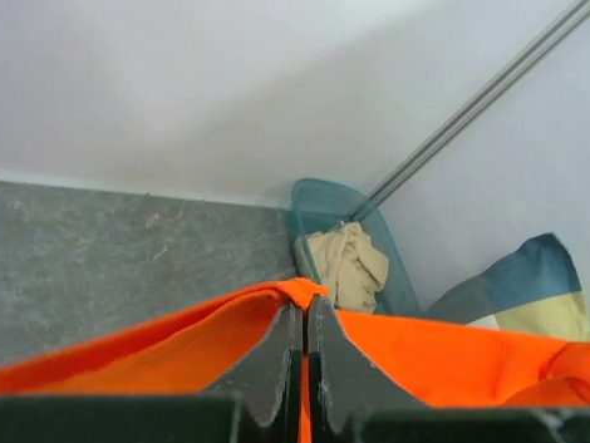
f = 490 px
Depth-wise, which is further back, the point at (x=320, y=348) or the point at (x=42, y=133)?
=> the point at (x=42, y=133)
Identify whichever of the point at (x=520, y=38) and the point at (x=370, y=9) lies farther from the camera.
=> The point at (x=520, y=38) is further away.
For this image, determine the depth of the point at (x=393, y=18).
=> 72.5 centimeters.
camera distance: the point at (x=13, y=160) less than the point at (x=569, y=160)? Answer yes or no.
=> yes
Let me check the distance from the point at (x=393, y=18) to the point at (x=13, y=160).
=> They're about 57.8 centimeters apart.
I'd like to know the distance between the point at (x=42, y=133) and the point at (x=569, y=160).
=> Just about 82.3 centimeters.
